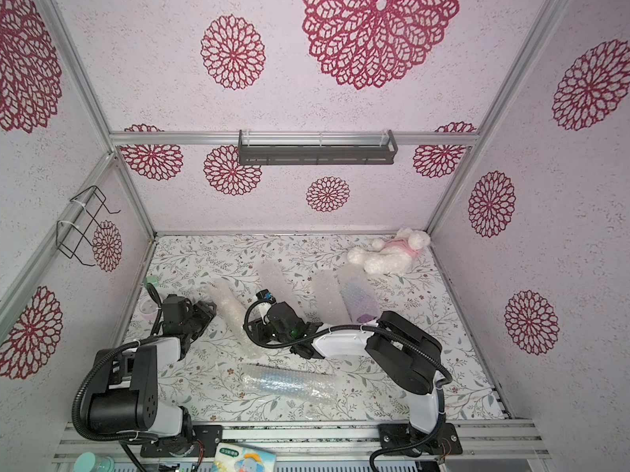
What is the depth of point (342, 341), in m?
0.604
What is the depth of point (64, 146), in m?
0.775
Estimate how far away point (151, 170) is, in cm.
105.2
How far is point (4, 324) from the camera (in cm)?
57.1
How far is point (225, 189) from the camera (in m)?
1.122
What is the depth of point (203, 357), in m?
0.902
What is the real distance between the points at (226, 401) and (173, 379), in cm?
17.3
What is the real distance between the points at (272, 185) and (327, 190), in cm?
21.5
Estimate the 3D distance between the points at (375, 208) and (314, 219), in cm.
25.0
